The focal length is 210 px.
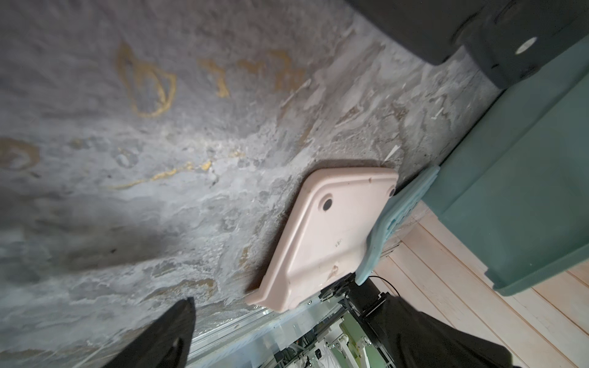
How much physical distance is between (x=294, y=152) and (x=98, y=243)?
0.085m

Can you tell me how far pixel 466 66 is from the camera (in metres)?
0.140

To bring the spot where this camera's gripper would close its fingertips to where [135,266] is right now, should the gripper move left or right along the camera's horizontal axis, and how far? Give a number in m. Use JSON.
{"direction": "left", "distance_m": 0.069}

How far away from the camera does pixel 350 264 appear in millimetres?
210

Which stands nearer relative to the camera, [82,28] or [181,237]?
[82,28]

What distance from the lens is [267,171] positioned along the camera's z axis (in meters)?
0.099

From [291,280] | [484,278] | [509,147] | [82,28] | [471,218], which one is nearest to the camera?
[82,28]

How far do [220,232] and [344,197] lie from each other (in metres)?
0.081

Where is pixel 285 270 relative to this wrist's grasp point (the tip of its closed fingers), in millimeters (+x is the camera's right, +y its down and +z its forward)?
(-3, 3, 47)

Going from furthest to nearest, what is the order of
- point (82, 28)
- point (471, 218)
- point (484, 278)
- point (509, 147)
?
point (484, 278), point (471, 218), point (509, 147), point (82, 28)

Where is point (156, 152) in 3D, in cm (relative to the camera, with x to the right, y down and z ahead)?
(-4.2, -1.1, 6.6)

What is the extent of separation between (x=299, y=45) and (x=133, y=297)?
13.3 cm

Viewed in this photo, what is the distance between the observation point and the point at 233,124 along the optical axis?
2.91 inches

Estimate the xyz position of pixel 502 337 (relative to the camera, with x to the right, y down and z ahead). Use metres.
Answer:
(0.546, 0.357, 0.526)

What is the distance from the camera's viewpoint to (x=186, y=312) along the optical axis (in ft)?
0.293

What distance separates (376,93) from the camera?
107mm

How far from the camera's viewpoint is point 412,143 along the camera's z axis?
0.582ft

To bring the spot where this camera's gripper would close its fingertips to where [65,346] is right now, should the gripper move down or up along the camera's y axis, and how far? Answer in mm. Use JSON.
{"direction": "down", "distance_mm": 22}

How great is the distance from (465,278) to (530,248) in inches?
18.85

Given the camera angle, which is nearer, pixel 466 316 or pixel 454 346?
pixel 454 346

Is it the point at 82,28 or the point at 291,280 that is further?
the point at 291,280

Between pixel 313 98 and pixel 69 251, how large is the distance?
103 millimetres

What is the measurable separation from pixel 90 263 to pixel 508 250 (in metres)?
0.351

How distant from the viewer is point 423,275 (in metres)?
0.645

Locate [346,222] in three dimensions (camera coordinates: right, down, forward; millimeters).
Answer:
(44, 25, 161)

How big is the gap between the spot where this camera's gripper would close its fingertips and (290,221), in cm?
4.7

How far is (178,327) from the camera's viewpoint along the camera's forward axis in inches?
3.23
